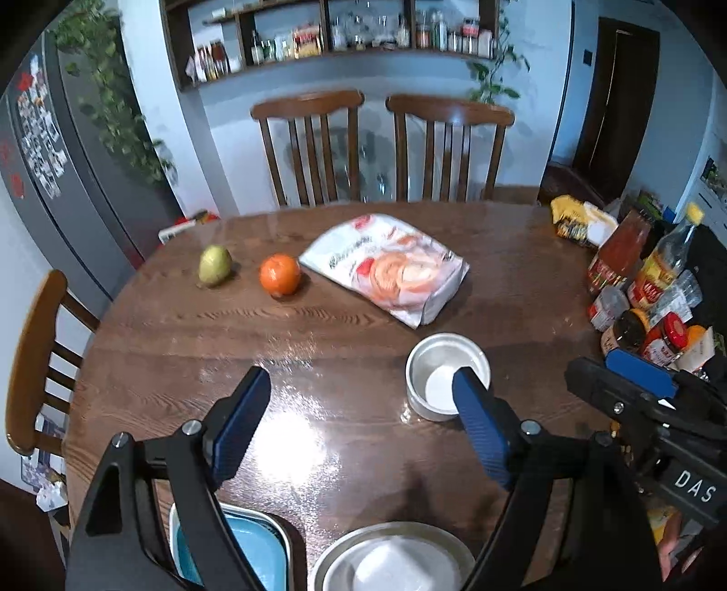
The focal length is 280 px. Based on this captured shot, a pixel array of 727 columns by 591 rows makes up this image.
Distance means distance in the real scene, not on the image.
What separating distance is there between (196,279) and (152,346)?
0.15 meters

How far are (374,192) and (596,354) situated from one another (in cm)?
128.0

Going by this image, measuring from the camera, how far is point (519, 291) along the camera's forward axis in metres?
0.38

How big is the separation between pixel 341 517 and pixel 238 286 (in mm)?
361

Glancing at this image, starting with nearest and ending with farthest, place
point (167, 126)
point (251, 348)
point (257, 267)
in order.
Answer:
1. point (251, 348)
2. point (257, 267)
3. point (167, 126)

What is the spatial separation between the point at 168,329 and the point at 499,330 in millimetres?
501

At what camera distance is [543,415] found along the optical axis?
265mm

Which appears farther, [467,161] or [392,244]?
[467,161]

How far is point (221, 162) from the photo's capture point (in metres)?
1.18

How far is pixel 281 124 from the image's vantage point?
3.418 ft

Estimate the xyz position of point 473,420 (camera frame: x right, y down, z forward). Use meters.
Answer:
(0.038, 0.043, 0.085)

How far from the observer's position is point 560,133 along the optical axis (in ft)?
6.85

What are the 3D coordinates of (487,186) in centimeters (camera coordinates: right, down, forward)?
(44.7, -40.8, 89.3)

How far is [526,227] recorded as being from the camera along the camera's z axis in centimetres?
47.6

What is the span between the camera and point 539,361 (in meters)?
0.31

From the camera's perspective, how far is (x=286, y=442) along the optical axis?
0.27 metres
